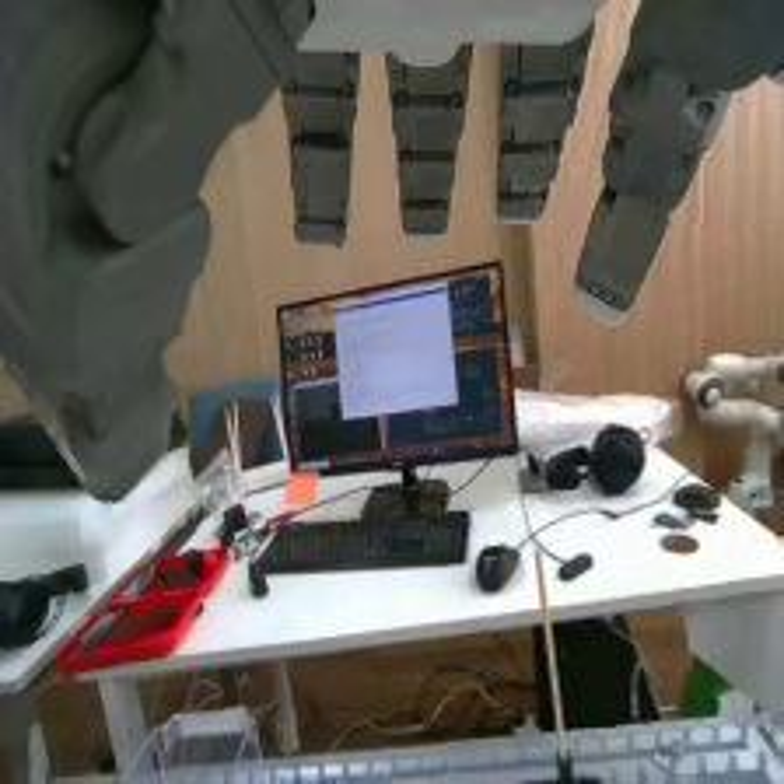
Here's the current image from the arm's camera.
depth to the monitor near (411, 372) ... 1076 millimeters
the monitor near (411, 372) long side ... 518 millimeters
